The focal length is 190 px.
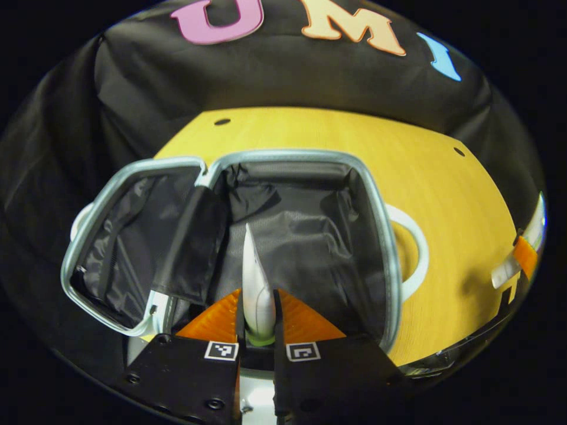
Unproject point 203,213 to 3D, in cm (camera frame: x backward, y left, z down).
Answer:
(-22.6, 10.2, 0.2)

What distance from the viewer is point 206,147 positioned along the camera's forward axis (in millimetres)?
434

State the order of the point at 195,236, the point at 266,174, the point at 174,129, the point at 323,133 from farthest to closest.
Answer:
the point at 174,129 > the point at 323,133 > the point at 266,174 > the point at 195,236

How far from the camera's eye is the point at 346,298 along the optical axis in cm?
20.5

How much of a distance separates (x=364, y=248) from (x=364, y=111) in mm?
576

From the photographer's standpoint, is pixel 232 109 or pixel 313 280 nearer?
pixel 313 280

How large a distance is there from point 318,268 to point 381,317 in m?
0.11

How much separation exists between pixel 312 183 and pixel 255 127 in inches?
12.12

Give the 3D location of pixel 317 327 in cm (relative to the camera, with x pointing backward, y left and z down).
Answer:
(-8.3, -2.0, 7.0)

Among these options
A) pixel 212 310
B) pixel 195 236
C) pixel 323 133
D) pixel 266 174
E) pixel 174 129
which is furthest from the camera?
pixel 174 129

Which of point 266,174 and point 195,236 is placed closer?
point 195,236

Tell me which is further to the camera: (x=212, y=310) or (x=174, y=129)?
(x=174, y=129)

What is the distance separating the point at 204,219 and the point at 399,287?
0.24 m

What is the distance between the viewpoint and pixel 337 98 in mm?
503

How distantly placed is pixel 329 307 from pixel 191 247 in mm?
186

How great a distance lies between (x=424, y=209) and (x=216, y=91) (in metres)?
0.71

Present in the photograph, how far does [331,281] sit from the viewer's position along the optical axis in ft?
0.73

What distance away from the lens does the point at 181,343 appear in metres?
0.05

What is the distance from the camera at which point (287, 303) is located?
114mm

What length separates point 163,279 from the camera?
0.504 feet

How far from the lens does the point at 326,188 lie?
1.013 ft

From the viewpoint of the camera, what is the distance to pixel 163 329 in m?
0.12

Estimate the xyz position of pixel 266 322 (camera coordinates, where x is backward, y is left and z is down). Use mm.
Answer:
(-89, 8, 70)
